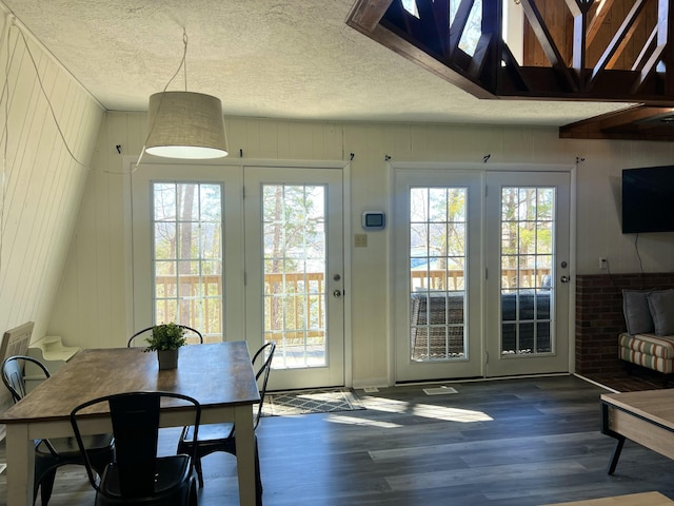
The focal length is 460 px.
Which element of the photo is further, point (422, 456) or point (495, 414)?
point (495, 414)

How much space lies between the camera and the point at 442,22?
2416 mm

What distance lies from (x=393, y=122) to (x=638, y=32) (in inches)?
86.9

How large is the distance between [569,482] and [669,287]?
120 inches

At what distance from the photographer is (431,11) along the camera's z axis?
2.36 meters

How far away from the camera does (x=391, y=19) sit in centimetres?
214

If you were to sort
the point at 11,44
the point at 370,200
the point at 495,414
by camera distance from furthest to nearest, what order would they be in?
the point at 370,200 → the point at 495,414 → the point at 11,44

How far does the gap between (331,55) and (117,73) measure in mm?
1396

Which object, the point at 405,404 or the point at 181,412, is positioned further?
the point at 405,404

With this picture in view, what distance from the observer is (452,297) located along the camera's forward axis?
4.39 meters

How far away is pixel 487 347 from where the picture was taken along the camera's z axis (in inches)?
175

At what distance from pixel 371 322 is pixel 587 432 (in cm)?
188

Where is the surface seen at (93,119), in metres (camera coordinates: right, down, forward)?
(-1.89, -1.03, 3.55)

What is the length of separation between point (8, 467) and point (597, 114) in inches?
182

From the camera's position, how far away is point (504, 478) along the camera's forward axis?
2.65m

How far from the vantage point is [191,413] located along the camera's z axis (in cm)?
187

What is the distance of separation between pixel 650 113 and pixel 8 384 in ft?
15.6

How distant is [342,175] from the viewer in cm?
417

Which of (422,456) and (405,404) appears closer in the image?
(422,456)

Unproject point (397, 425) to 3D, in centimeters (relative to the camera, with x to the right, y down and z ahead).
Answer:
(45, 127, 339)

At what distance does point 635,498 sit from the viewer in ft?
6.04

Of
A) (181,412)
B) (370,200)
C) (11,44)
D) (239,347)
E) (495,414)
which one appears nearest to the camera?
(181,412)

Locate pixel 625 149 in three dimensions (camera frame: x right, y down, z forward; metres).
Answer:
(2.90, -1.05, 4.62)
